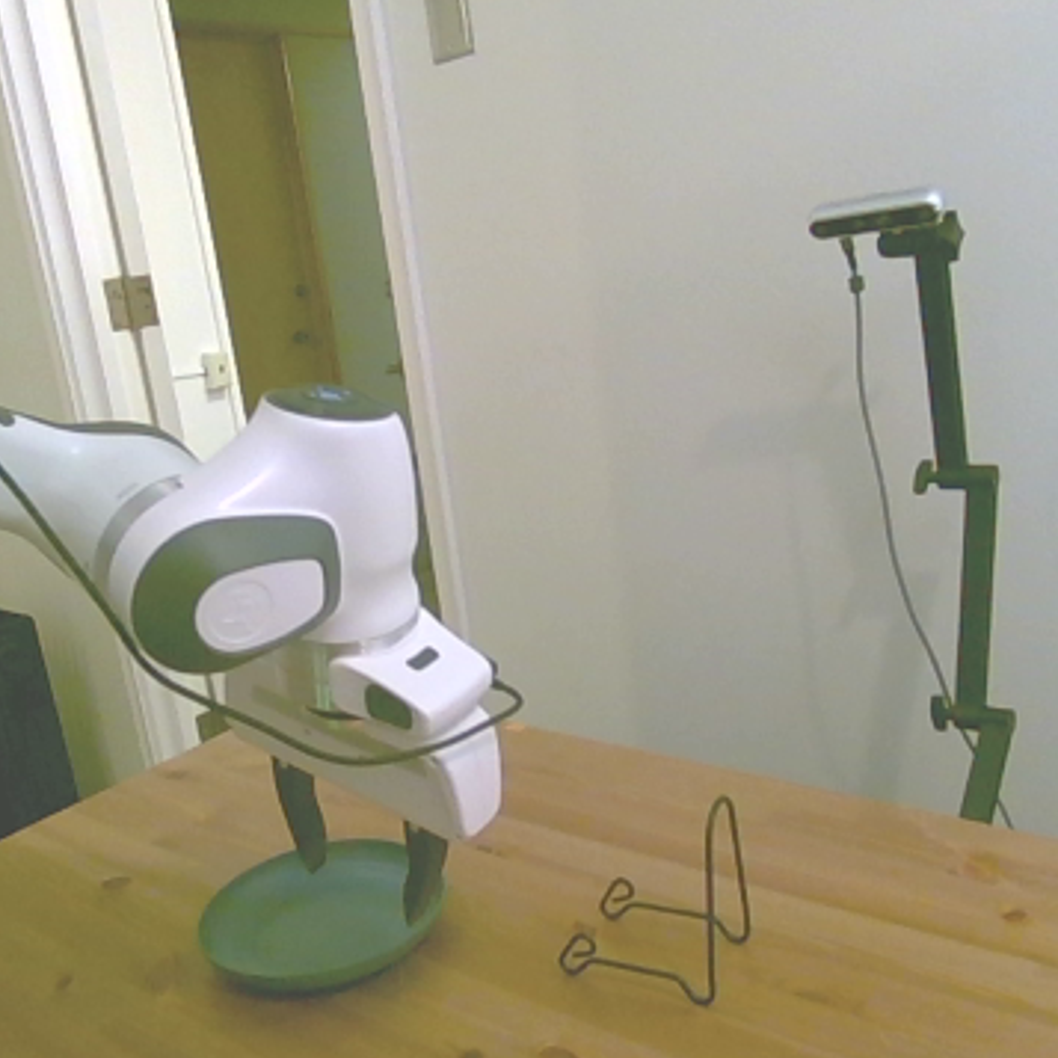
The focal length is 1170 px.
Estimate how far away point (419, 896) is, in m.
0.74
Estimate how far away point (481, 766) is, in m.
0.67
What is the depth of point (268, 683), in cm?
73.0
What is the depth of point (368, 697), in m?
0.65
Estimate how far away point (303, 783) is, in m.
0.76
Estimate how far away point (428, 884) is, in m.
0.75
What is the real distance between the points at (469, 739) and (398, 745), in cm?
4.8
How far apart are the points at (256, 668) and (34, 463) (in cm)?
19.0
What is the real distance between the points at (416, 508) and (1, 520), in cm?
21.8
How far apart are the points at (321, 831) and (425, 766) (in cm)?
15.6
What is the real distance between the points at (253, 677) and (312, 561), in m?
0.18
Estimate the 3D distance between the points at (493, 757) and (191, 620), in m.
0.20
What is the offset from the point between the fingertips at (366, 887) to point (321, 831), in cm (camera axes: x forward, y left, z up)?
0.9, 3.1, 3.6
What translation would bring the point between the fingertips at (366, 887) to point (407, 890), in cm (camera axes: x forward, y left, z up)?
-4.4, -3.1, 1.1
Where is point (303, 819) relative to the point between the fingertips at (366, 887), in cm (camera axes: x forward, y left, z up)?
-0.8, 4.0, 4.8
